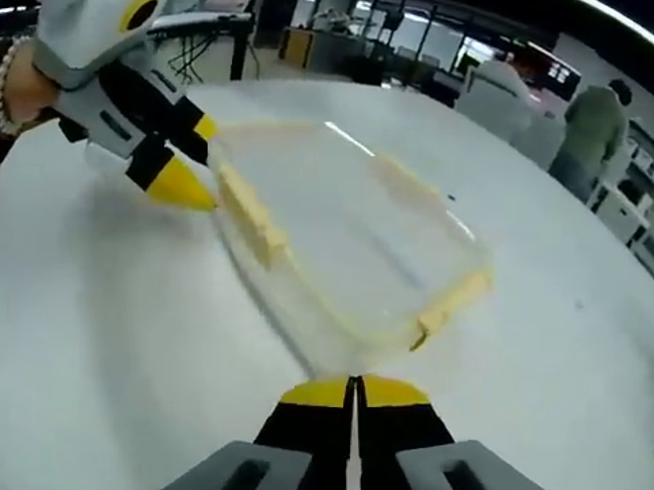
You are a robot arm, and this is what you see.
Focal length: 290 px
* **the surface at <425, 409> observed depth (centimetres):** 8
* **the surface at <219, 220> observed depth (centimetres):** 22
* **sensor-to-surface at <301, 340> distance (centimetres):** 16
